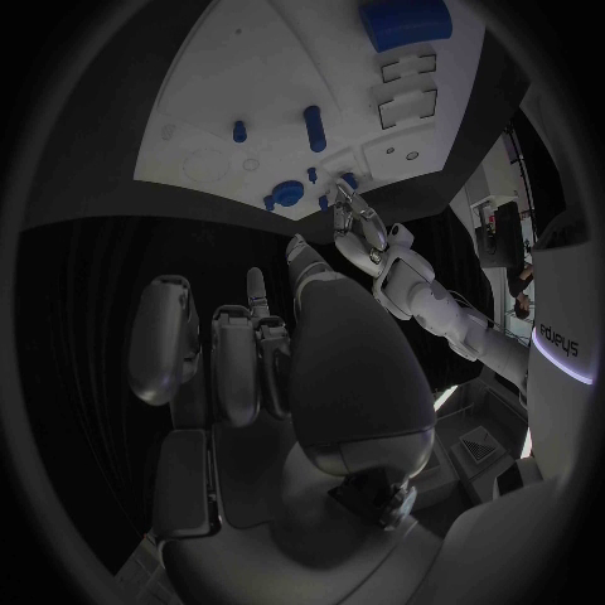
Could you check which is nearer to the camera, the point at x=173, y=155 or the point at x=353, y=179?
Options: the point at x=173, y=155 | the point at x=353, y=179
the point at x=173, y=155

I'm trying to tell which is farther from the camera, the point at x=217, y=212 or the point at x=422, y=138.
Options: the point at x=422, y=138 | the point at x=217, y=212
the point at x=217, y=212

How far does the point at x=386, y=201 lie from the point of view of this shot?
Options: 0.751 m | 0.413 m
0.413 m

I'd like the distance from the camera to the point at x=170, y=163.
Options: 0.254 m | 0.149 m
0.149 m

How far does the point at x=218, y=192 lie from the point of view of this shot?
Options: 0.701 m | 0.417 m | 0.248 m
0.248 m

